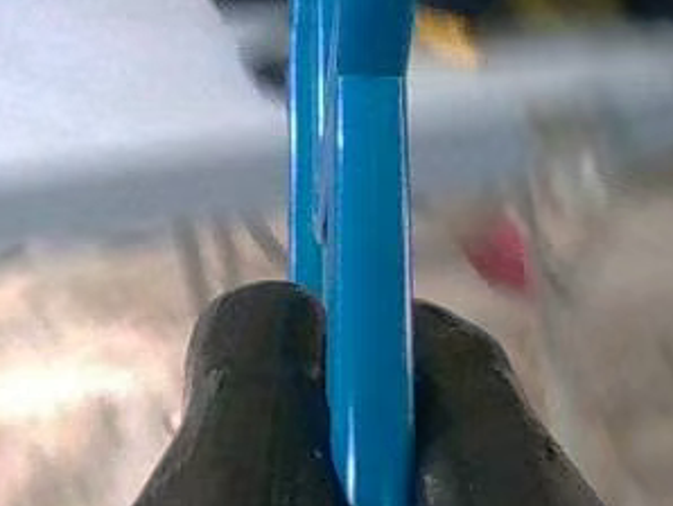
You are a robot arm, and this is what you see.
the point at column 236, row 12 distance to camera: 60.4 centimetres.
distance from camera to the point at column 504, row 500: 6.4 centimetres.
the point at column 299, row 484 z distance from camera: 6.3 centimetres.
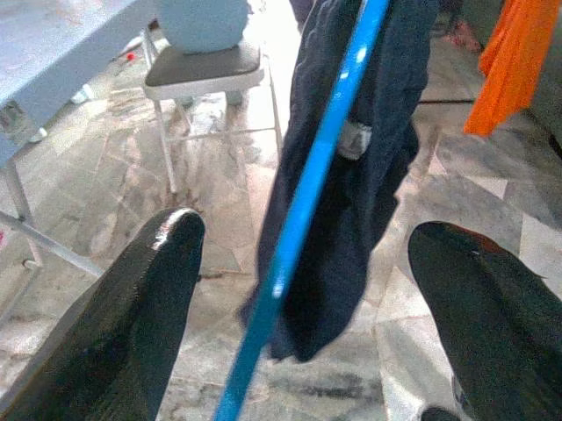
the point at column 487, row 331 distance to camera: 6.9 centimetres.
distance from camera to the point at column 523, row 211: 107.4 centimetres.
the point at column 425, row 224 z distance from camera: 9.3 centimetres.
